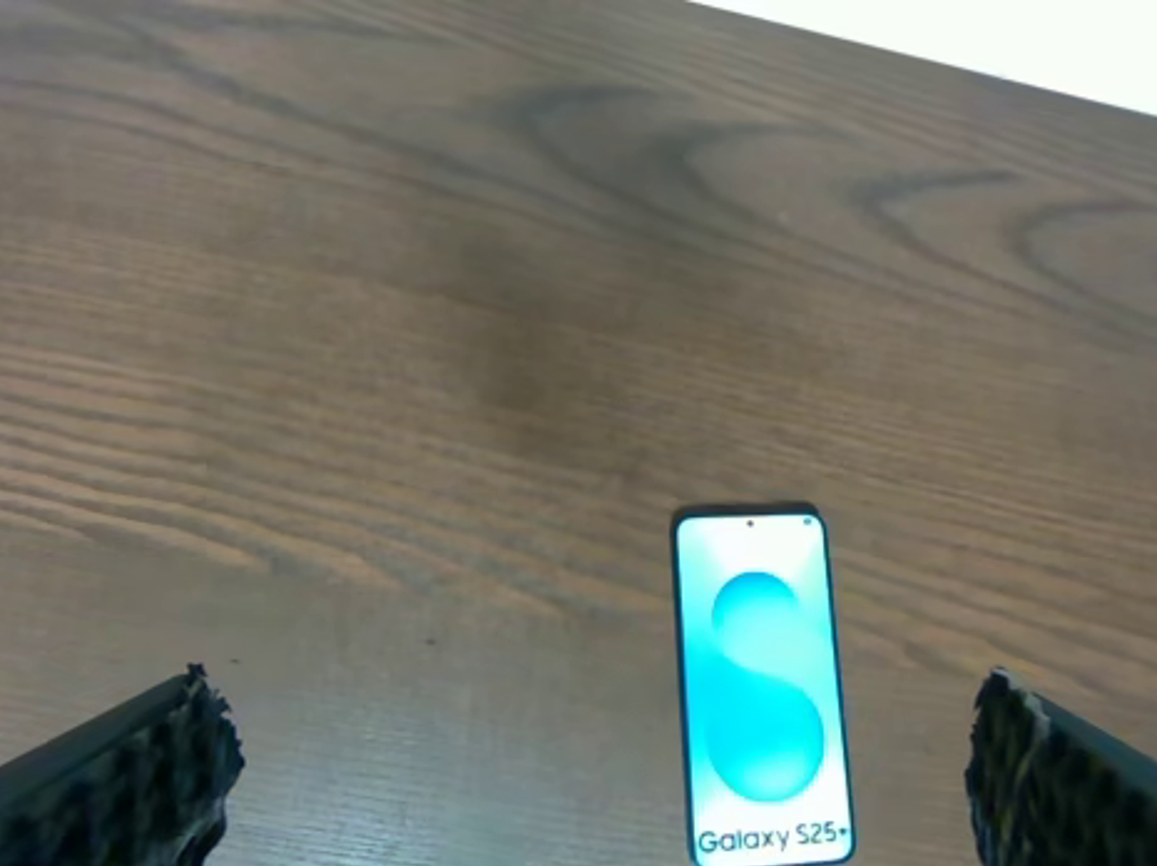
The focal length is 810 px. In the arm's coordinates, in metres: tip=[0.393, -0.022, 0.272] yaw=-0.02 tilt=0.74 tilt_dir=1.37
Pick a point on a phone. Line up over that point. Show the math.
Phone: at (757, 618)
Going straight down, the gripper lands at: (508, 688)
Error right in the image ≈ 0.113 m
Error up in the image ≈ 0.032 m
Image right, in the arm's axes = (cos(yaw), sin(yaw)) = (cos(-0.02), sin(-0.02)) = (1.000, -0.020)
Image up, in the arm's axes = (-sin(yaw), cos(yaw)) = (0.020, 1.000)
Move = error right × image right + error up × image up = 0.113 × (1.000, -0.020) + 0.032 × (0.020, 1.000) = (0.114, 0.030) m
Goal = tip + move = (0.393, -0.022) + (0.114, 0.030) = (0.507, 0.008) m
Length of the move = √(0.114² + 0.030²) = 0.118 m
Already lined up (within 0.02 m)? 0.118 ≥ 0.02, so no
